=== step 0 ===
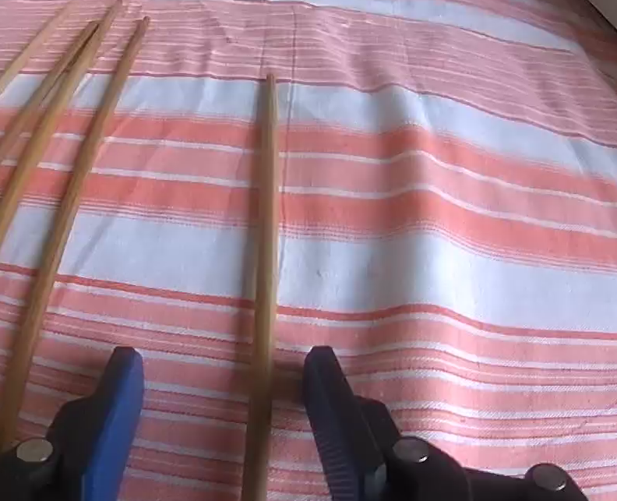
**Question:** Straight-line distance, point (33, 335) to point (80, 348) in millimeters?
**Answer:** 15 millimetres

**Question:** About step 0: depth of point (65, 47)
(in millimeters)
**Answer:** 206 millimetres

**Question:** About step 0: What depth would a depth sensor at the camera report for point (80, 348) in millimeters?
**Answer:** 120 millimetres

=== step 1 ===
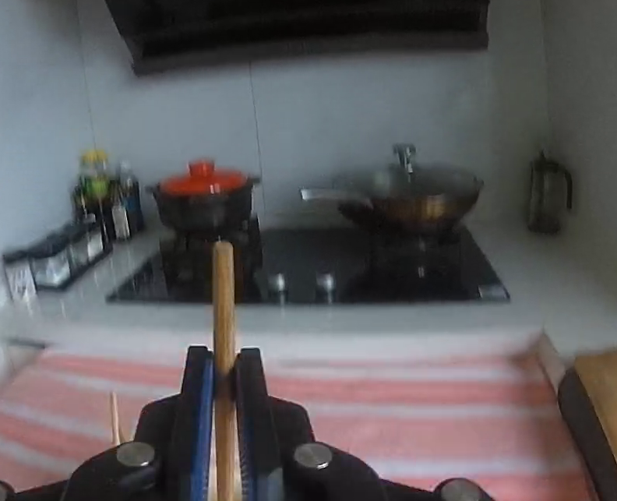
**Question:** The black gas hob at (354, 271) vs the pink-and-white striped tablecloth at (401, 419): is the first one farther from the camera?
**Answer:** yes

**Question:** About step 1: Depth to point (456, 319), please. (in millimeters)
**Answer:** 746 millimetres

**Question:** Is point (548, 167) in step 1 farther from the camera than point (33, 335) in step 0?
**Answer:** yes

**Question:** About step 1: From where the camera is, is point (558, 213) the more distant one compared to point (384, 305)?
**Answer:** yes

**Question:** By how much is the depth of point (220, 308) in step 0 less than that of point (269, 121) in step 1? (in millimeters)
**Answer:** 1068 millimetres

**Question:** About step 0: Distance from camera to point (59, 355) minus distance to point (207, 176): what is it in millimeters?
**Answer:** -46 millimetres

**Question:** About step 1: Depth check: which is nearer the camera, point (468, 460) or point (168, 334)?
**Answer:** point (468, 460)

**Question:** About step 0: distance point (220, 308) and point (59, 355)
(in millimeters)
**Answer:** 48 millimetres

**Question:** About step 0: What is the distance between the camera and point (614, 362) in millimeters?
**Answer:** 139 millimetres

